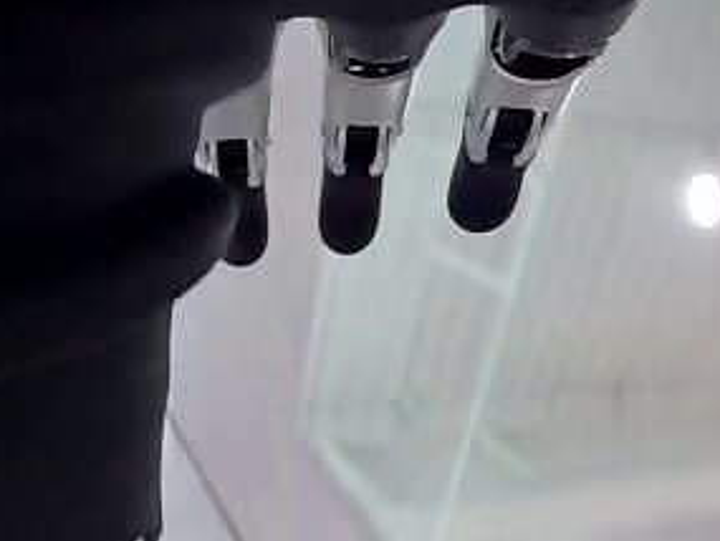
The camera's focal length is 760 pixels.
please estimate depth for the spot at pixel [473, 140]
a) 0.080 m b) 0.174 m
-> b
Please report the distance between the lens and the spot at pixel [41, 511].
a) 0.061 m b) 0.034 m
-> a
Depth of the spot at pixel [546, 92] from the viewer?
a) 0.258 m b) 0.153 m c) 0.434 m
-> b
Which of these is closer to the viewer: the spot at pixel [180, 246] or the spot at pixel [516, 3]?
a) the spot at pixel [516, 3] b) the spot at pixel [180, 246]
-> b
